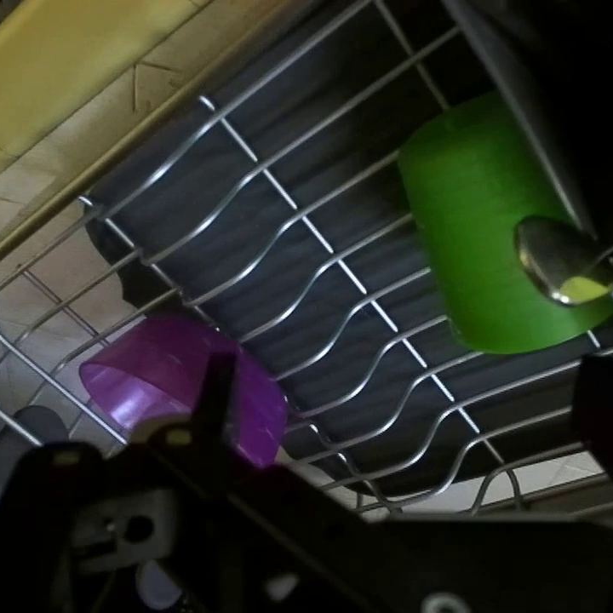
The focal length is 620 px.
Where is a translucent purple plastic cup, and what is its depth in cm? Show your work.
Location: (166, 364)
Edges: (88, 358), (287, 406)
Span in pixels = √((287 − 88)² + (406 − 358)²) = 205 px
Real span ≈ 10.6 cm
Distance = focal length × real span / span in pixels = 620 × 10.6 / 205 = 32.1 cm
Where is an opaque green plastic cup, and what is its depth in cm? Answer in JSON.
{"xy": [484, 230], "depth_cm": 22.9}
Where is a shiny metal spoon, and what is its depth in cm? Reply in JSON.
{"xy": [545, 247], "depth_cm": 14.5}
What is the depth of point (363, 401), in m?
0.38
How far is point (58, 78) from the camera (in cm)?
34.6
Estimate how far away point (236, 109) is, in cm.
29.2
